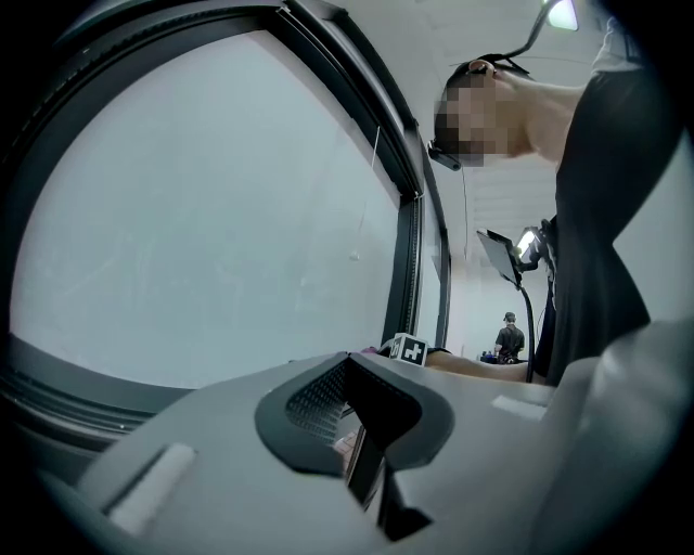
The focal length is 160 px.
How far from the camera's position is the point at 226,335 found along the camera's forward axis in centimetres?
18.9

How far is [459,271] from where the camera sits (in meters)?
2.94

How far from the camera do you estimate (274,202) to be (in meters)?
0.25

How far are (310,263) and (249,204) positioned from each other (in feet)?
0.49

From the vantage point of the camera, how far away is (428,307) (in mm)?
1371

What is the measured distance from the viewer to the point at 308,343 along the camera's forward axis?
1.005 ft

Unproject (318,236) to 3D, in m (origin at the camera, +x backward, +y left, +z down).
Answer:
(-0.326, 0.059, -0.082)

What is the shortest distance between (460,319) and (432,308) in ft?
6.09

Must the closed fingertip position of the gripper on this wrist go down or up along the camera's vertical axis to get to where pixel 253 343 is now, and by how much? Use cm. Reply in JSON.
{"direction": "down", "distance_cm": 4.8}

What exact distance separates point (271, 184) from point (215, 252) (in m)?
0.14

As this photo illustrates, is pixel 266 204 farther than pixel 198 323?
Yes

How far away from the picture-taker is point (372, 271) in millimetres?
499

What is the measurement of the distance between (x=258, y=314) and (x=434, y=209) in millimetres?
2294

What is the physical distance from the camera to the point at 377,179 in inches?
20.80

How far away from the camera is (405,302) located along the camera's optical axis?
569 mm

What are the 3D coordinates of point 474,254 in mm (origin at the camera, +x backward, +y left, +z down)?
(-2745, -2513, -449)

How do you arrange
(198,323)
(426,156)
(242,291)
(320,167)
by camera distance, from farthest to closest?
(426,156), (320,167), (242,291), (198,323)

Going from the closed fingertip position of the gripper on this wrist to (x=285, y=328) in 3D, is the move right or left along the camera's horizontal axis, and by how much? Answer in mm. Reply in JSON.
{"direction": "left", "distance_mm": 114}

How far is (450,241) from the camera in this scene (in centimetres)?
252.2

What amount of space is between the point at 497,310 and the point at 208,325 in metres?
3.96

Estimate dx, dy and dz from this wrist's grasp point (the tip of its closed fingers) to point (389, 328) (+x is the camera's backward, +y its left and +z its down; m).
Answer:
(-0.453, -0.145, 0.135)

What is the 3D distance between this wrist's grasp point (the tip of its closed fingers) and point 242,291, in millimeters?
190

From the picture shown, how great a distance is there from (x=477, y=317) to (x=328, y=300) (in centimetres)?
352.5

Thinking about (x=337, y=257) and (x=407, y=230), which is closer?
(x=337, y=257)

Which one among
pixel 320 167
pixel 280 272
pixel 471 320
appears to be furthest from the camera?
pixel 471 320

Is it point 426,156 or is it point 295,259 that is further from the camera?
point 426,156

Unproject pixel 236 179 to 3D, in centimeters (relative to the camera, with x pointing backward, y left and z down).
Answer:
(-19.3, 16.2, -14.4)
